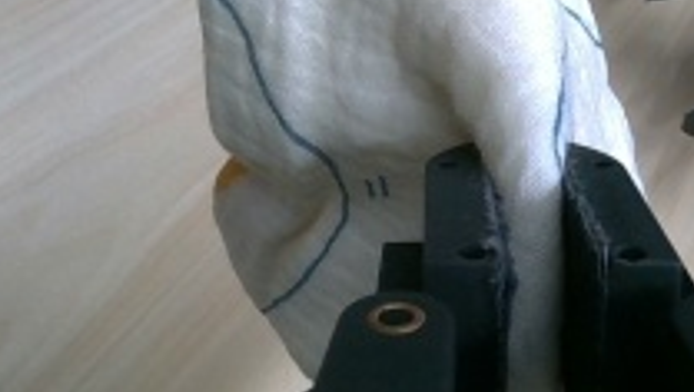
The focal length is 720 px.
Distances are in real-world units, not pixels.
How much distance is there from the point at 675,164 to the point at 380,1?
1.097ft

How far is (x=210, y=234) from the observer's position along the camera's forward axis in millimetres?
272

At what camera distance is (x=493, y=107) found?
9.0 centimetres

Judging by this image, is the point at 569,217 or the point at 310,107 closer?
the point at 569,217

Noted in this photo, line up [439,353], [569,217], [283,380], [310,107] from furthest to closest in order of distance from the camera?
[283,380] > [310,107] > [569,217] > [439,353]

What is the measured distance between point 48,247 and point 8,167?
0.030m

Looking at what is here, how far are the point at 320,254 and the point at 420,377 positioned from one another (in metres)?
0.067

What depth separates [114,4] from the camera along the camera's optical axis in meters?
0.289

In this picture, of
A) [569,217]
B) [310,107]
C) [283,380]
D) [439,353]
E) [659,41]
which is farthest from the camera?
[659,41]

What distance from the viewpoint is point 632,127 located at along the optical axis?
377 millimetres

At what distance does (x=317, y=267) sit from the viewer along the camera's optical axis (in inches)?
5.13

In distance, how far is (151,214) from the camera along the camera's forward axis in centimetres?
26.6

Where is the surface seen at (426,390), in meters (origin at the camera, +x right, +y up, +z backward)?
(0.007, -0.016, -0.061)

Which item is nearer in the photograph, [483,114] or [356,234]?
[483,114]

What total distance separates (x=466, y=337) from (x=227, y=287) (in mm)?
197

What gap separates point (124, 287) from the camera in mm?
255

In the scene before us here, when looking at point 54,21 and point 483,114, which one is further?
point 54,21

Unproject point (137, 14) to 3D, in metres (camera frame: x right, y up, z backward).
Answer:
(-0.080, 0.071, -0.291)

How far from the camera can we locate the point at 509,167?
0.090 meters

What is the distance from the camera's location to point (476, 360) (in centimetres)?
7.9

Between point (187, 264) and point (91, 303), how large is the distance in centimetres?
3.3

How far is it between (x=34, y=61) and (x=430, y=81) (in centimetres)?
21.2

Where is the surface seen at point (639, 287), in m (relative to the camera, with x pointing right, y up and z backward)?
(0.031, -0.010, -0.073)
